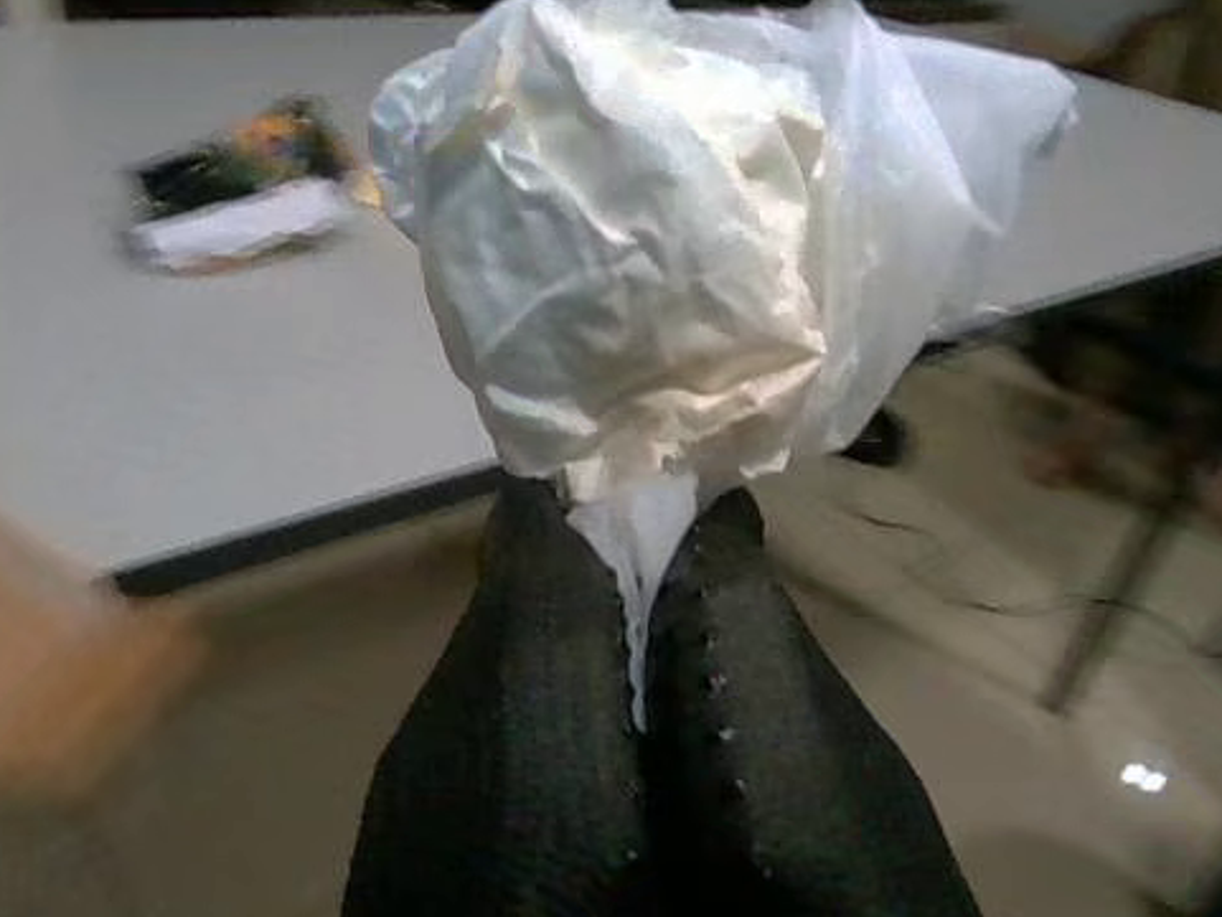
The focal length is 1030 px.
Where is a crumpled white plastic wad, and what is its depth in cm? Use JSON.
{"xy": [664, 227], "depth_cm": 8.1}
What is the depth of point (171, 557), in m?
0.273
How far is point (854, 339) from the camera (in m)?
0.092
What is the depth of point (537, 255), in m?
0.084
